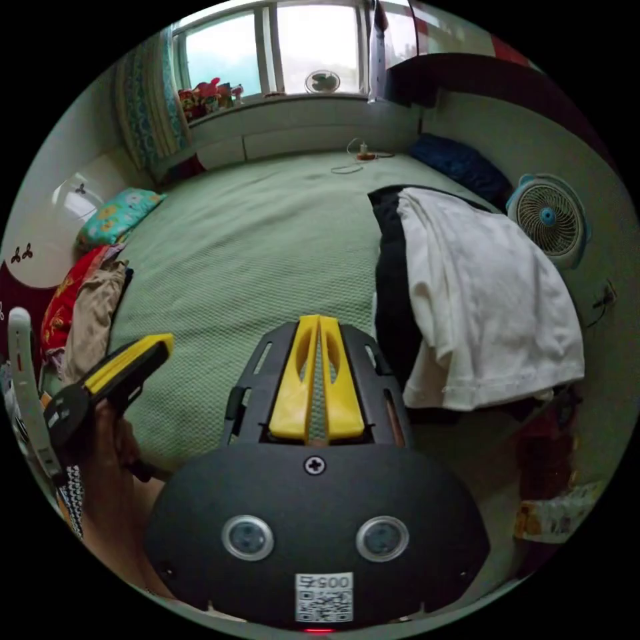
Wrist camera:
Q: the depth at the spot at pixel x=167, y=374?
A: The spot at pixel x=167, y=374 sits about 24 centimeters away.
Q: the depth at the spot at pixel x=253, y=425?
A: The spot at pixel x=253, y=425 sits about 6 centimeters away.
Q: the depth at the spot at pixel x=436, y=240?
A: The spot at pixel x=436, y=240 sits about 16 centimeters away.
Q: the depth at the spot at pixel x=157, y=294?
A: The spot at pixel x=157, y=294 sits about 32 centimeters away.
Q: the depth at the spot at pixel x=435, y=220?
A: The spot at pixel x=435, y=220 sits about 17 centimeters away.
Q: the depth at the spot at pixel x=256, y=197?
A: The spot at pixel x=256, y=197 sits about 53 centimeters away.
